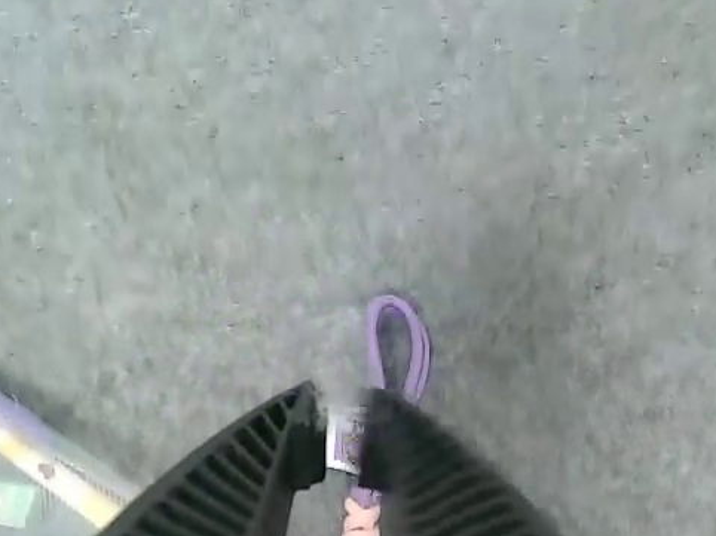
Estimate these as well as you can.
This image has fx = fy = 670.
- Which has the lower depth value, the point at x=20, y=91 or the point at x=326, y=355?
= point at x=326, y=355
- i need the depth for the point at x=514, y=327
Measure in m. Digits only.
= 0.307
- What is the depth value of the pull strap at x=397, y=340, in m? Digits only.
= 0.306
